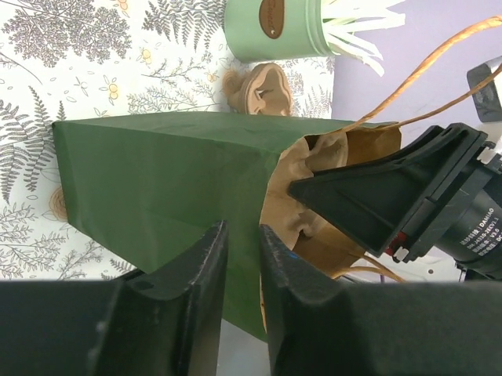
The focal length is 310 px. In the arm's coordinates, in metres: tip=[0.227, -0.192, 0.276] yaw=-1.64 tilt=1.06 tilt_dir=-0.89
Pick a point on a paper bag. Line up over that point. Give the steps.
Paper bag: at (149, 179)
Going straight down, the gripper lands at: (38, 170)
Offset right in the image ≈ 0.015 m
Offset up in the image ≈ 0.009 m (as if seen from straight overhead; perspective puts the point's pixel below the landing spot)
Image right, in the arm's axes = (cos(yaw), sin(yaw)) = (cos(-1.64), sin(-1.64)) = (-0.069, -0.998)
Image up, in the arm's axes = (-sin(yaw), cos(yaw)) = (0.998, -0.069)
Move = offset right × image right + offset up × image up = 0.015 × (-0.069, -0.998) + 0.009 × (0.998, -0.069) = (0.008, -0.016) m
New position = tip + move = (0.227, -0.192) + (0.008, -0.016) = (0.235, -0.208) m
Length of the move = √(0.008² + (-0.016)²) = 0.018 m
Already lined up (within 0.02 m)? 0.018 < 0.02, so yes
